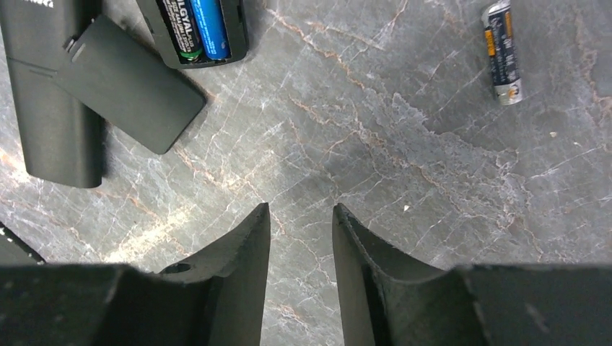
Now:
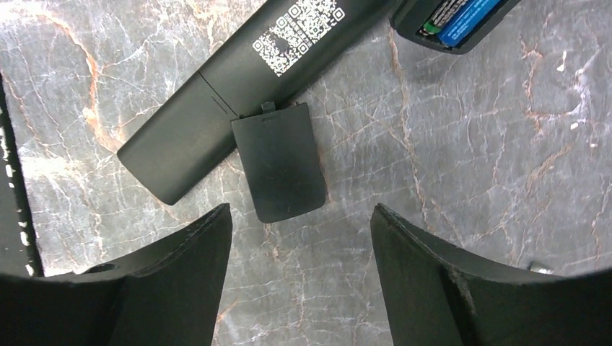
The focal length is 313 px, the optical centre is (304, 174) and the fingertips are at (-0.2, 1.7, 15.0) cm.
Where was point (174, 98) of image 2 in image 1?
[15, 94]
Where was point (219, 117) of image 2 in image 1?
[50, 85]
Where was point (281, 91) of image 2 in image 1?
[71, 19]
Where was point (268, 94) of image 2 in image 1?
[63, 31]
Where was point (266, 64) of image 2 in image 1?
[33, 2]
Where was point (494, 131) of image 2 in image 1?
out of view
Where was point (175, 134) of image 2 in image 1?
[40, 124]
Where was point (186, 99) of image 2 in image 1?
[20, 88]
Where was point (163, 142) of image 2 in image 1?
[40, 137]
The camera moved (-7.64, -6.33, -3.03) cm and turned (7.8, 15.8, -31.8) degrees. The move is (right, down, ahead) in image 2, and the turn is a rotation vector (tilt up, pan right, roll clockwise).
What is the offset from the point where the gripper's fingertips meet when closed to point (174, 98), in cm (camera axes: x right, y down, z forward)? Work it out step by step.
Same point in image 1: (15, 94)
Lens distortion: small
Corrected for the turn = (15, 94) rotated by (-7.8, -15.8, 31.8) degrees = (-55, -83)
Disparity in x = -55 - 174 = -229 px
Pixels from centre = -55 - 304 = -359 px
Depth = (focal length × move right - pixels from centre × move ahead) / disparity = (313 × (-7.64) - (-359) × (-3.03)) / (-229) = (-2391.32 - 1087.77) / (-229) = -3479.09 / (-229) = 15.2 cm
Right of the camera = (x - centre x) × depth / focal length = (174 - 304) × 15.2 / 313 = -6.3 cm
Down from the camera = (y - centre y) × depth / focal length = (98 - 174) × 15.2 / 313 = -3.7 cm
From the fingertips = (right, down, depth) - fingertips = (-6.3, -3.7, 15.2) - (-0.2, 1.7, 15.0) = (-6.1, -5.4, 0.2) cm
If I closed now, would that point be between the fingertips? no
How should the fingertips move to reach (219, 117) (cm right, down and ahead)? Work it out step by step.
Same point in image 1: (50, 85)
Lens distortion: small
Corrected for the turn = (50, 85) rotated by (-7.8, -15.8, 31.8) degrees = (-2, -60)
Disparity in x = -2 - 219 = -221 px
Pixels from centre = -2 - 304 = -306 px
Depth = (focal length × move right - pixels from centre × move ahead) / disparity = (313 × (-7.64) - (-306) × (-3.03)) / (-221) = (-2391.32 - 927.18) / (-221) = -3318.5 / (-221) = 15.0 cm
Right of the camera = (x - centre x) × depth / focal length = (219 - 304) × 15.0 / 313 = -4.1 cm
Down from the camera = (y - centre y) × depth / focal length = (117 - 174) × 15.0 / 313 = -2.7 cm
From the fingertips = (right, down, depth) - fingertips = (-4.1, -2.7, 15.0) - (-0.2, 1.7, 15.0) = (-3.9, -4.4, 0.0) cm
If I closed now, would that point be between the fingertips? no
